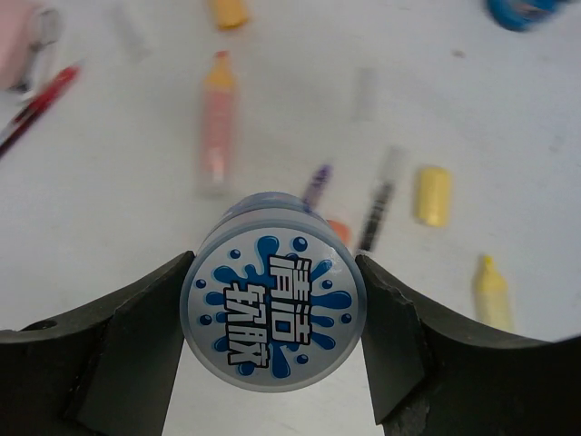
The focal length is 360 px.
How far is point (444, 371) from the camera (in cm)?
6.3
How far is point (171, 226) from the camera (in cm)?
26.5
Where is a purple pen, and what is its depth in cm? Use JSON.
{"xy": [321, 177], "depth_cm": 27.0}
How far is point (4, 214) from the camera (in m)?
0.253
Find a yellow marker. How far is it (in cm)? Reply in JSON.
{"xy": [493, 306], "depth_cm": 28.1}
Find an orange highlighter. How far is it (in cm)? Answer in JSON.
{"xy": [221, 84], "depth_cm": 25.4}
